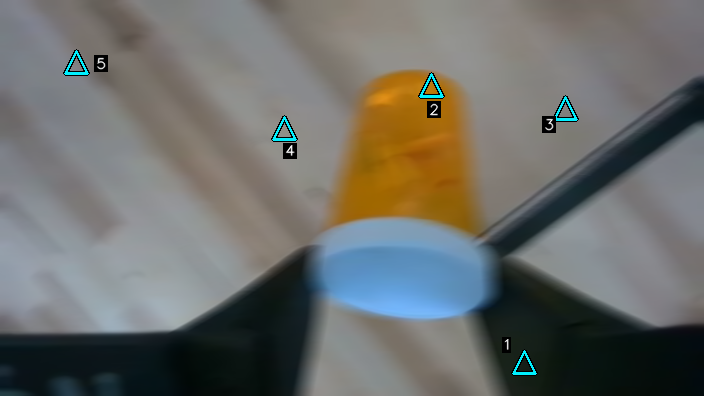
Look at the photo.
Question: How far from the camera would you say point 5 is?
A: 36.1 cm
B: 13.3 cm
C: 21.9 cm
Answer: A

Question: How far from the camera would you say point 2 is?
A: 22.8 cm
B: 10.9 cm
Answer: B

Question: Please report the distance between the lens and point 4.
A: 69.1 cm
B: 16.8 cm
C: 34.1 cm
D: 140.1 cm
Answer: C

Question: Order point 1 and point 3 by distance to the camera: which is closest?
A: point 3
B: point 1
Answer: B

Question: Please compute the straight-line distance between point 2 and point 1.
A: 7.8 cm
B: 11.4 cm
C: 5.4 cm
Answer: A

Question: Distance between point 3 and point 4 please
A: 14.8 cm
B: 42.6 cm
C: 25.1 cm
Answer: C

